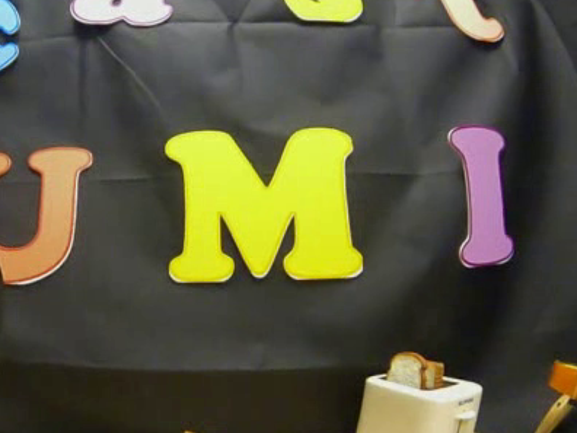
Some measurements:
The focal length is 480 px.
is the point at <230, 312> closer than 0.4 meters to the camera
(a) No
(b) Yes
a
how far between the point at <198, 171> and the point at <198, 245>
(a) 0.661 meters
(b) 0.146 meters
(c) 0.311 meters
b
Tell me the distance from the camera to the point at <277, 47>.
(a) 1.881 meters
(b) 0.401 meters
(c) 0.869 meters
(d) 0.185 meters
c
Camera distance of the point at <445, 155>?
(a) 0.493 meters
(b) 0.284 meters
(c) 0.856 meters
c
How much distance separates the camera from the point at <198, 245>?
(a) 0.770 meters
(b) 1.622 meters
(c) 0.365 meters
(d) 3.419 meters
a
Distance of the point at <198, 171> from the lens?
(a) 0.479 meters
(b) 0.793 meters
b
